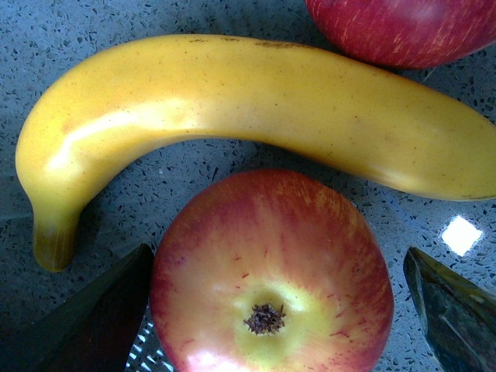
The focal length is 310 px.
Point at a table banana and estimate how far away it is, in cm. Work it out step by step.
Pixel: (142, 96)
Edges: (16, 169), (446, 96)
Apparent size = √((446 - 16)² + (169 - 96)²) = 436 px
Physical size ≈ 15.6 cm
Depth = focal length · physical size / apparent size = 310 · 15.6 / 436 = 11.1 cm
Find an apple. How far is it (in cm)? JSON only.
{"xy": [271, 277], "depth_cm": 7.1}
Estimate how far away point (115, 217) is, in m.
0.146
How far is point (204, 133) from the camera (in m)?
0.106
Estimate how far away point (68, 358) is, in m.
0.061
